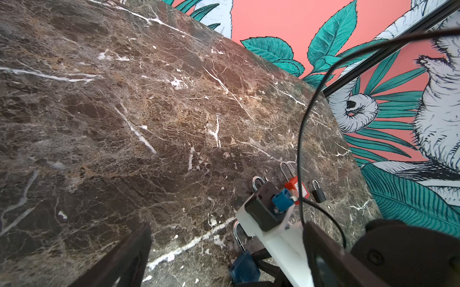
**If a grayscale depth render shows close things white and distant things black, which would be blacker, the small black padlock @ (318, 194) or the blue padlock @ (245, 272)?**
The small black padlock

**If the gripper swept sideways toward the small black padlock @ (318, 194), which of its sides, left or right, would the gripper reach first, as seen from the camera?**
Left

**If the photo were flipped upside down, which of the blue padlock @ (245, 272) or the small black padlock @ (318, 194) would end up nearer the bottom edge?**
The small black padlock

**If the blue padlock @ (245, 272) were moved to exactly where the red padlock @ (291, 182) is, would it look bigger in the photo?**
No

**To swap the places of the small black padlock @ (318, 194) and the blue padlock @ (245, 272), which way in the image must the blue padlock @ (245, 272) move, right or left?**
Right

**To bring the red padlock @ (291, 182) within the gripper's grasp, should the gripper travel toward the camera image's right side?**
Yes

